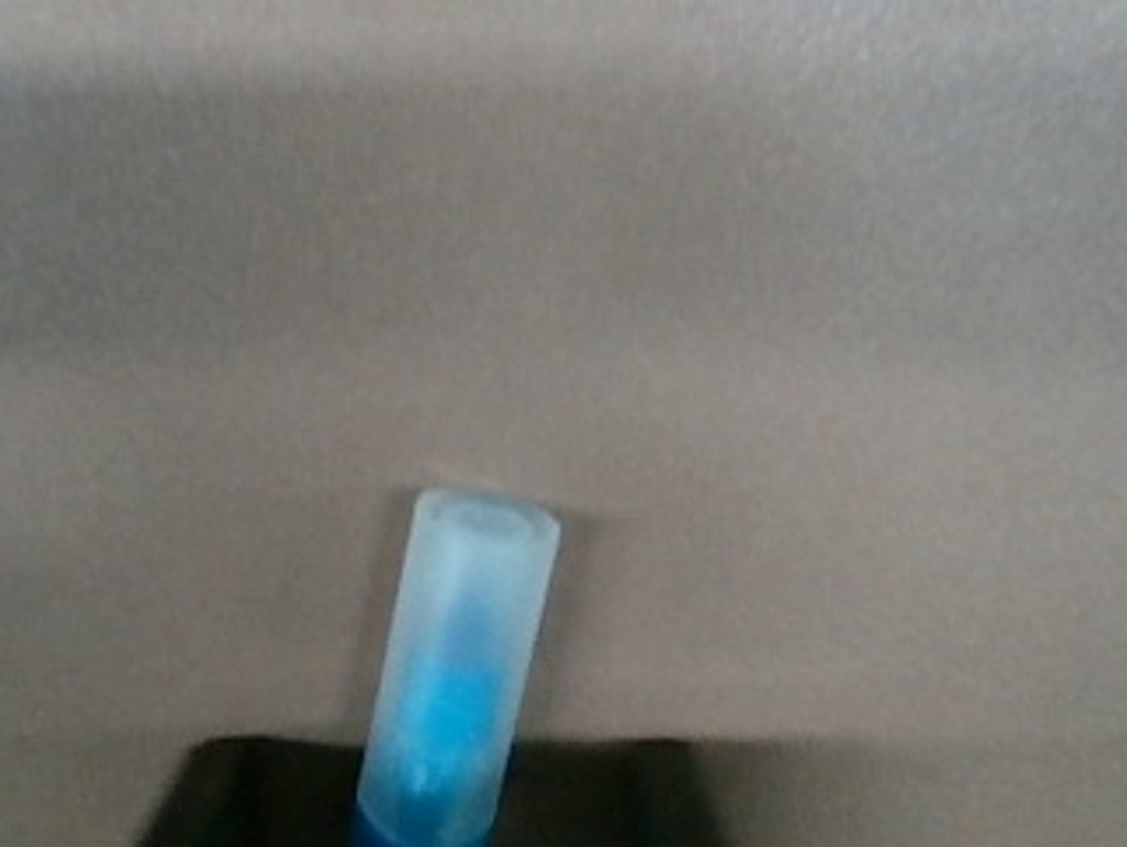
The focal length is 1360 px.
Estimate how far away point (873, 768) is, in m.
0.149
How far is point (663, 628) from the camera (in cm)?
14.7
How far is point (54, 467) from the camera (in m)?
0.145
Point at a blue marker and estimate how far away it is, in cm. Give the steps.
Position in the image: (481, 551)
Opposite edges: (353, 813), (483, 841)
Span in pixels = √((483 - 353)² + (841 - 813)²) = 133 px
True span ≈ 1.4 cm
Depth = focal length · true span / span in pixels = 1360 · 1.4 / 133 = 14.3 cm
